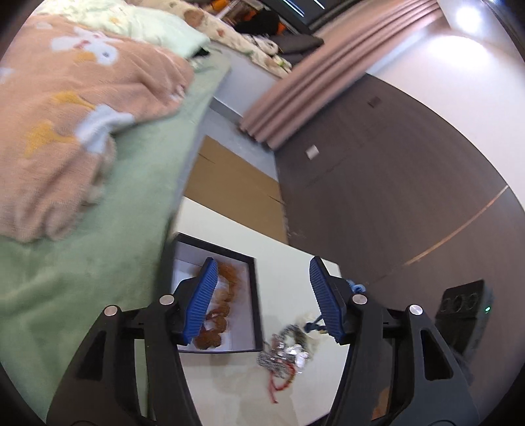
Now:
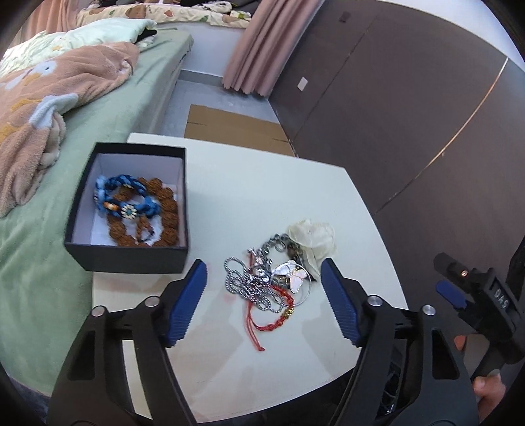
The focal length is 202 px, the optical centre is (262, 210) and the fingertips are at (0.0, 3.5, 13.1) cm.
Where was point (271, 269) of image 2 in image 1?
[285, 349]
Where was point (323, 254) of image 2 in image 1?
[318, 341]
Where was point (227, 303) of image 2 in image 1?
[257, 373]
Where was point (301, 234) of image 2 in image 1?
[305, 325]
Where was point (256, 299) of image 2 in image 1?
[275, 370]
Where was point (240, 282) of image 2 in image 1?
[266, 358]
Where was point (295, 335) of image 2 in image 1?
[295, 393]
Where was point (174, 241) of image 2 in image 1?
[224, 326]
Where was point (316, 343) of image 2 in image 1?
[307, 397]
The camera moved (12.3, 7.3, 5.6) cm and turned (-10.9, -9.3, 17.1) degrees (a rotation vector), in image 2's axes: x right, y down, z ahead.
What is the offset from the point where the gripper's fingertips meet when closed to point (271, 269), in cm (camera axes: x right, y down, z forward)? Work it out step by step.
In image 1: (285, 349)
Lens distortion: too large to triangulate
Estimated depth ~ 22.3 cm
Right of the camera ~ 1.0 cm
Down from the camera ~ 6.7 cm
Offset = (right, down, depth) - fingertips = (1.0, 6.7, 22.3) - (0.0, 3.5, 13.1) = (1.0, 3.2, 9.2) cm
Between the fingers? no
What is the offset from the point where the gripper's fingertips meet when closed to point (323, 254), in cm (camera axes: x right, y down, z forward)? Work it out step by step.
In image 1: (318, 341)
Lens distortion: too large to triangulate
Estimated depth ~ 24.5 cm
Right of the camera ~ 7.7 cm
Down from the camera ~ 5.5 cm
Offset = (right, down, depth) - fingertips = (7.7, 5.5, 24.5) - (0.0, 3.5, 13.1) = (7.7, 2.0, 11.4) cm
Between the fingers? no
